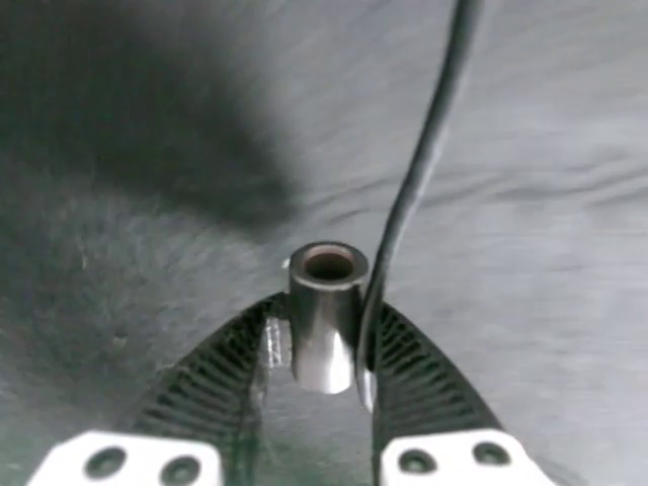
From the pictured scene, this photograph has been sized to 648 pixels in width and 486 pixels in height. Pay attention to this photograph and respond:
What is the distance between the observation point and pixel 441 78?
11.5 cm

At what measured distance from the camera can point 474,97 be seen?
0.118 meters

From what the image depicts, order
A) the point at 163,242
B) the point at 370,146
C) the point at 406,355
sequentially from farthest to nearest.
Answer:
the point at 163,242
the point at 370,146
the point at 406,355

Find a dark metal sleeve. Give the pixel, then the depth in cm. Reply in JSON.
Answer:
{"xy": [326, 322], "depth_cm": 11.0}

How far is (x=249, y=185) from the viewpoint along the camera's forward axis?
135 mm

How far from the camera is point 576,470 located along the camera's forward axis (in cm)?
21.5

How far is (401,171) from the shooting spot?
13.0cm

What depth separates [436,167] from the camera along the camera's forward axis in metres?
0.129

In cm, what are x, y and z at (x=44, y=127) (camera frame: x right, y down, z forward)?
(-8.0, -3.2, 12.5)

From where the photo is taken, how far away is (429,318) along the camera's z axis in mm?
165

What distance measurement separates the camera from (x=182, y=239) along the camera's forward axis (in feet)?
0.479

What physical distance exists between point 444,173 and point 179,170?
0.077 metres

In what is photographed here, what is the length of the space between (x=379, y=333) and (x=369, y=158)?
4.9 centimetres

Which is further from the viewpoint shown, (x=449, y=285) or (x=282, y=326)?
(x=449, y=285)

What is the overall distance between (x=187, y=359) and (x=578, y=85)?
11.6cm

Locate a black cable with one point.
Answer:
(425, 152)

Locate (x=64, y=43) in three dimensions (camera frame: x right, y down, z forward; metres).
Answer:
(-0.067, -0.049, 0.113)

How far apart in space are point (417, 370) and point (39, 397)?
16.9 centimetres
